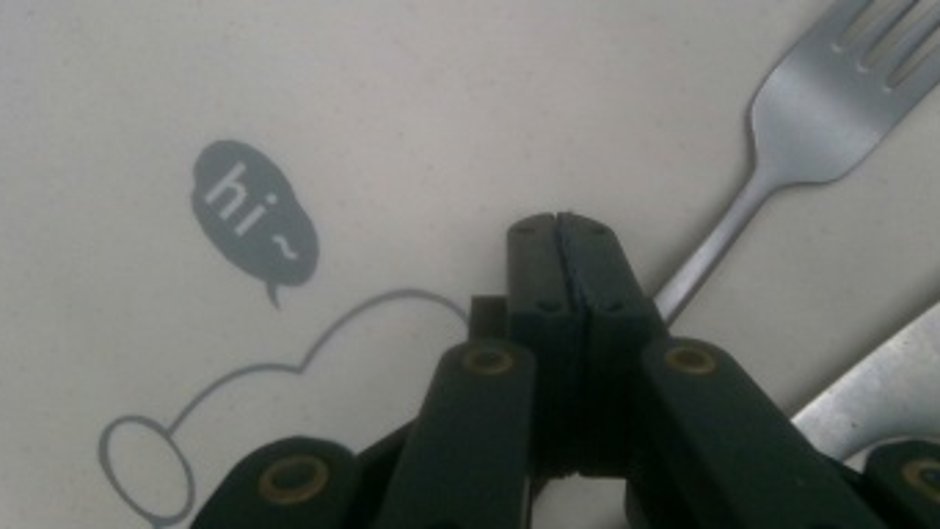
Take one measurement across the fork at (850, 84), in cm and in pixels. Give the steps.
Real size ≈ 2.3 cm
Edges: (804, 36), (891, 125)
Size in pixels = √((891 − 804)² + (125 − 36)²) = 124 px
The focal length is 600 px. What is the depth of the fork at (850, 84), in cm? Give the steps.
Distance from the camera = focal length × real size / size in pixels = 600 × 2.3 / 124 = 11.1 cm
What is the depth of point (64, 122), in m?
0.117
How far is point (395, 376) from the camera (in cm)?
11.2
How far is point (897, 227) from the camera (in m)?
0.111
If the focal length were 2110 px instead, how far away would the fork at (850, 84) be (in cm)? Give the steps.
Distance from the camera = focal length × real size / size in pixels = 2110 × 2.3 / 124 = 39.1 cm
